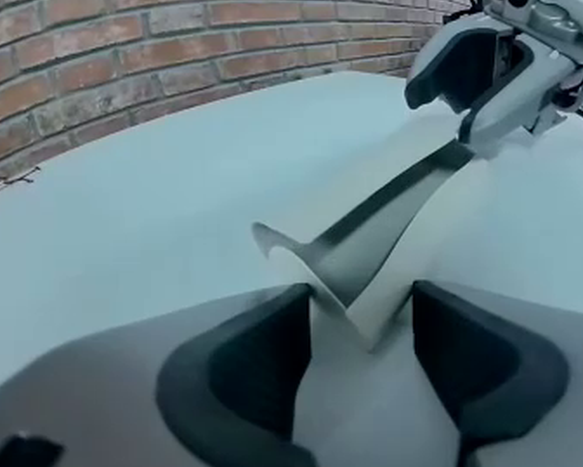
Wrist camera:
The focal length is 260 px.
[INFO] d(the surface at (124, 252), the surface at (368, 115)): 12.0 in
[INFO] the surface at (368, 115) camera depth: 12.2 in
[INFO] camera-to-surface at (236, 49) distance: 19.3 in
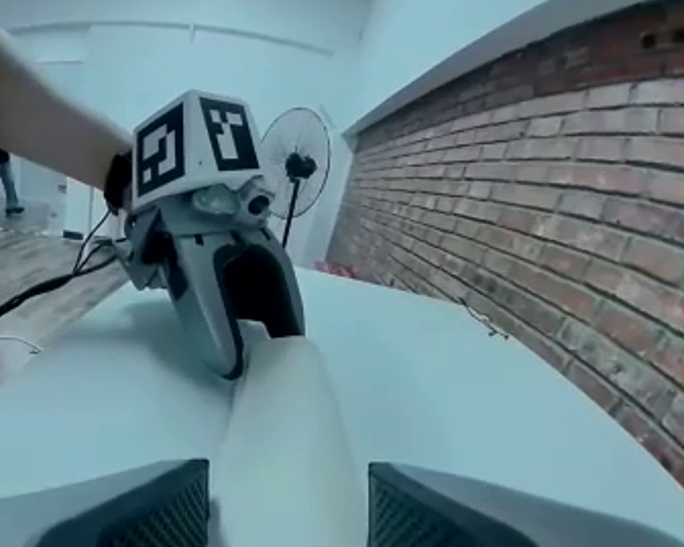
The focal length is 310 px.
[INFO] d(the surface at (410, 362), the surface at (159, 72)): 119.9 in
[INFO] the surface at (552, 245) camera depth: 24.0 in
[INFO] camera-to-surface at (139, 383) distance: 6.2 in
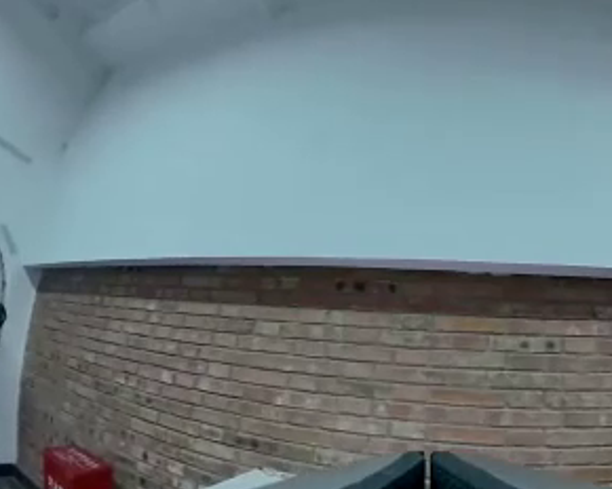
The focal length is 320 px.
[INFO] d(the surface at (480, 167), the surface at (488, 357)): 24.3 in
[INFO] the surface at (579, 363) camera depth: 25.9 in
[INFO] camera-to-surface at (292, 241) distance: 43.4 in
